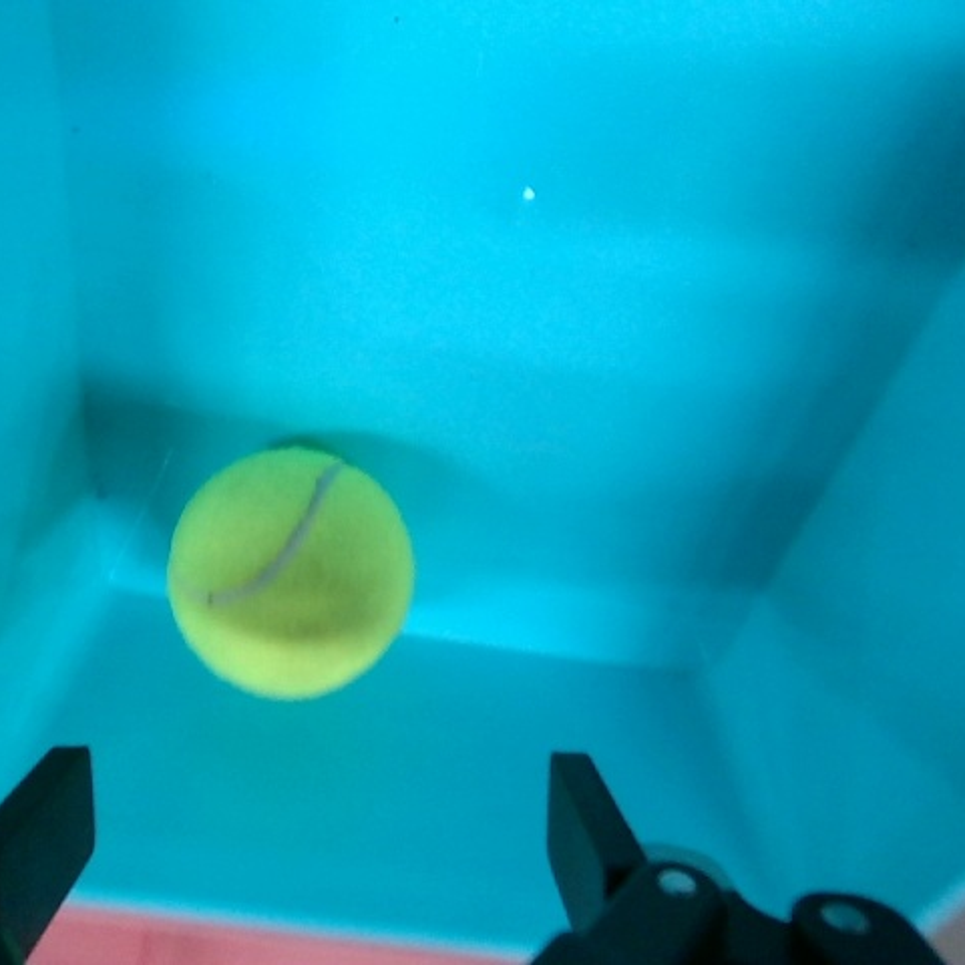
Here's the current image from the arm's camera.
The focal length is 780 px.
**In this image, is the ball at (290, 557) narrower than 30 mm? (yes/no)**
No.

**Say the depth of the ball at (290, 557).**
Roughly 0.191 m.

